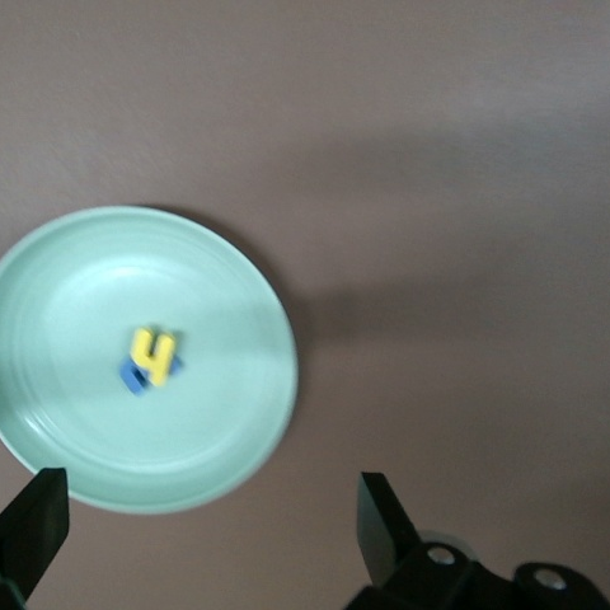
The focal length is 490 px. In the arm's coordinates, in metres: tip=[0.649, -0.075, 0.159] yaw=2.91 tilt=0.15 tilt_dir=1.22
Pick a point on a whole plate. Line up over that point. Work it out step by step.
Whole plate: pixel (38, 380)
Spot straight below the gripper: (233, 351)
Offset right in the image ≈ -0.128 m
Offset up in the image ≈ -0.018 m
Image right, in the arm's axes = (cos(yaw), sin(yaw)) = (cos(2.91), sin(2.91)) = (-0.973, 0.230)
Image up, in the arm's axes = (-sin(yaw), cos(yaw)) = (-0.230, -0.973)
Move = offset right · image right + offset up · image up = -0.128 · (-0.973, 0.230) + (-0.018) · (-0.230, -0.973) = (0.129, -0.012) m
New position = tip + move = (0.649, -0.075) + (0.129, -0.012) = (0.778, -0.087) m
Length of the move = √(0.129² + (-0.012)²) = 0.130 m
Lined up already (within 0.02 m)? 0.130 ≥ 0.02, so no
